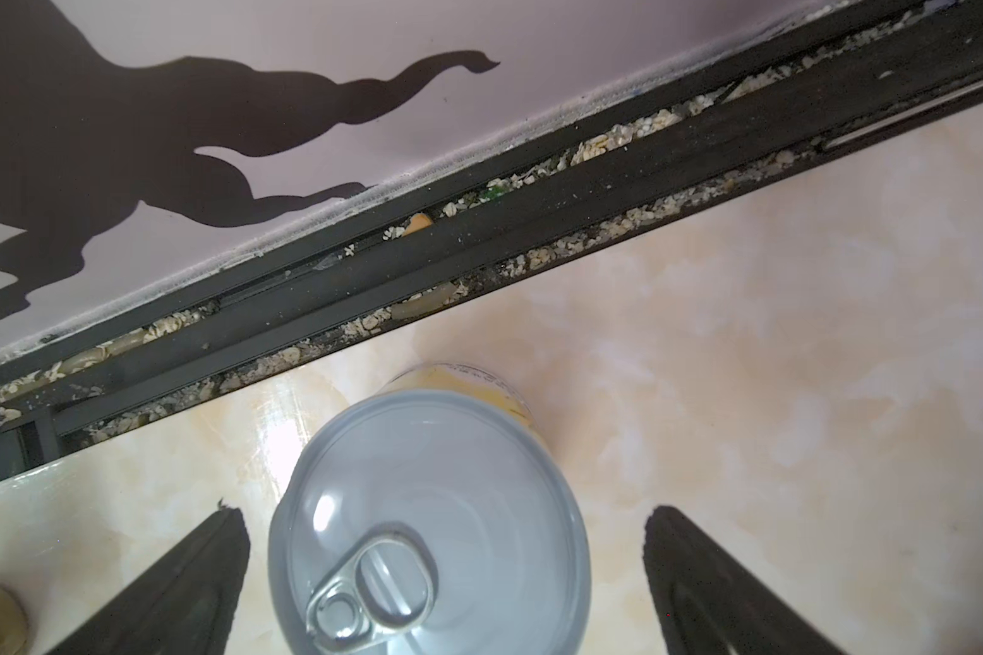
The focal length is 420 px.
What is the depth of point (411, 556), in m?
0.100
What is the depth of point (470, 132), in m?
0.198
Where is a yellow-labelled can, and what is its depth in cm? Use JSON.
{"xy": [428, 544], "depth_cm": 10.0}
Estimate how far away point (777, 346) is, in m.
0.149
